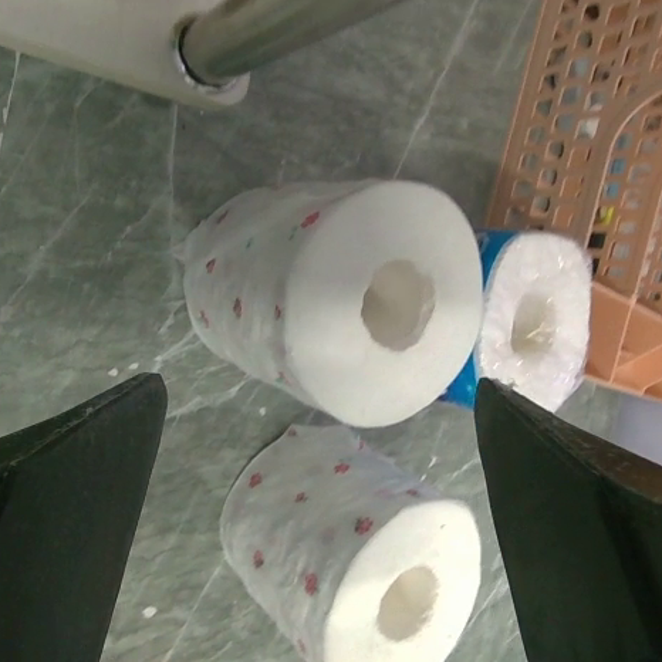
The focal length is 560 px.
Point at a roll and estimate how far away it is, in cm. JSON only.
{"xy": [353, 551], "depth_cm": 25.3}
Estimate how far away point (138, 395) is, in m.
0.13
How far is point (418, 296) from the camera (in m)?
0.25
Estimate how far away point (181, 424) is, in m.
0.31
